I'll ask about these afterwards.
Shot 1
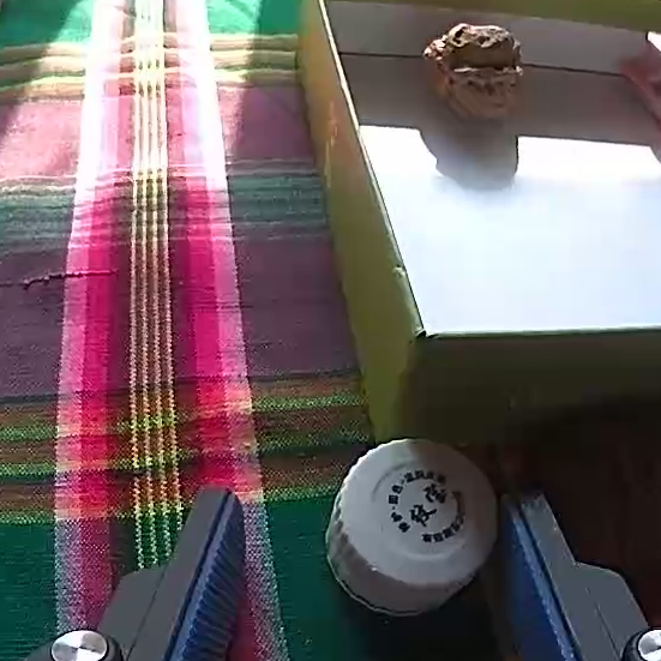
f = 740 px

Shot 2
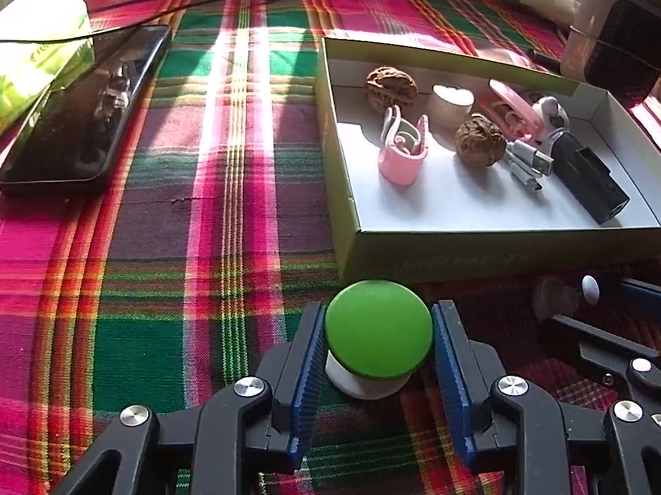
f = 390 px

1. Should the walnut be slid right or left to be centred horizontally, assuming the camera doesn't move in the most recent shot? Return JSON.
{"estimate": "left"}
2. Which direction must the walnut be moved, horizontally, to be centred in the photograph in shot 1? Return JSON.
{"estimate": "left"}
